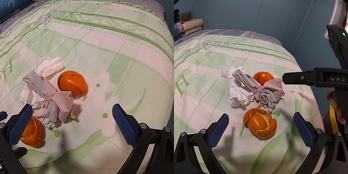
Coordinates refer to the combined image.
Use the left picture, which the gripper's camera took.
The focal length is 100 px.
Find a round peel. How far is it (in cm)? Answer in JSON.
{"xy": [72, 84], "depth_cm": 18.0}
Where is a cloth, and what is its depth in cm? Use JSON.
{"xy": [56, 100], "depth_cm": 16.2}
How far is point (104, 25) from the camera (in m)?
0.310
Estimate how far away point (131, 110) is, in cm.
14.6
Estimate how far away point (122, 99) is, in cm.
16.3
